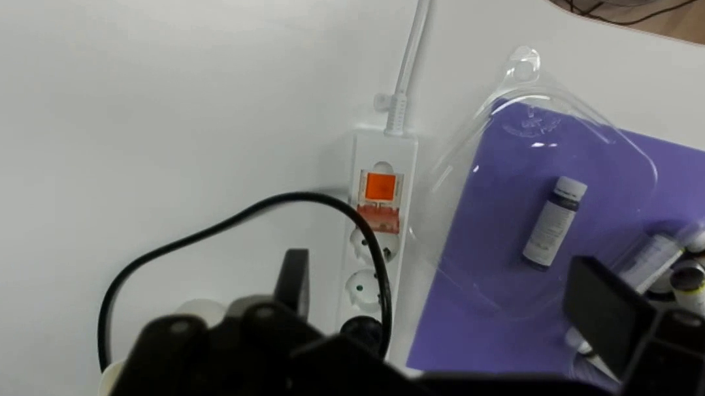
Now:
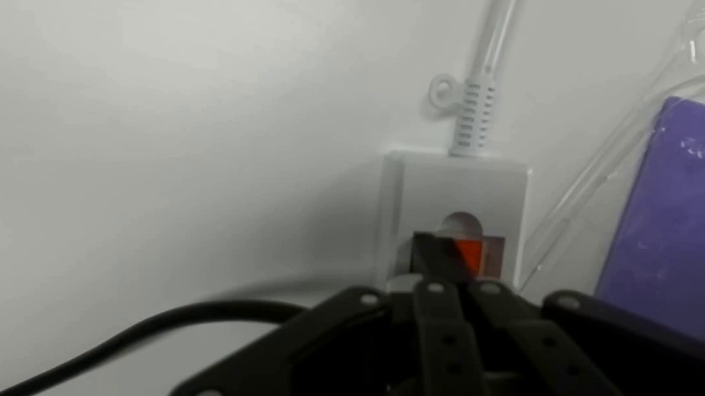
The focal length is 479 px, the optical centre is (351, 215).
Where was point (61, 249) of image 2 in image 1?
[197, 173]
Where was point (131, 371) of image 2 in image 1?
[229, 233]
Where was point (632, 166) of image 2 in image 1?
[478, 137]
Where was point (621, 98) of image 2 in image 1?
[471, 102]
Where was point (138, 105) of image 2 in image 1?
[233, 105]
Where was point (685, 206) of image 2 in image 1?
[506, 158]
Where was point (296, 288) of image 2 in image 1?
[308, 195]
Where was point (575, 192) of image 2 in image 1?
[448, 149]
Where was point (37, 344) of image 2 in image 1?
[185, 218]
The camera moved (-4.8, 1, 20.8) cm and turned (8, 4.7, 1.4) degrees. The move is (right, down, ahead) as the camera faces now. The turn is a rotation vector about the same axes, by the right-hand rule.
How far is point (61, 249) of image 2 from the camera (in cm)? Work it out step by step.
Same point in image 1: (197, 173)
Lens distortion: small
Corrected for the turn = (197, 173) rotated by (-8, -4.7, -1.4) degrees = (152, 244)
Disparity in x = 152 − 61 = 91 px
Pixels from centre = 152 − 351 = -199 px
Depth = (focal length × move right − pixels from centre × move ahead) ÷ disparity = (479 × (-4.8) − (-199) × 20.8) ÷ 91 = (-2299.2 − (-4139.2)) ÷ 91 = 1840 ÷ 91 = 20.2 cm
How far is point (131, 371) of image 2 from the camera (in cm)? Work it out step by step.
Same point in image 1: (229, 233)
Lens distortion: small
Corrected for the turn = (229, 233) rotated by (-8, -4.7, -1.4) degrees = (185, 306)
Disparity in y = 306 − 371 = -65 px
Pixels from centre = 306 − 215 = 91 px
Depth = (focal length × move down − pixels from centre × move ahead) ÷ disparity = (479 × 1 − 91 × 20.8) ÷ (-65) = (479 − 1892.8) ÷ (-65) = -1413.8 ÷ (-65) = 21.8 cm
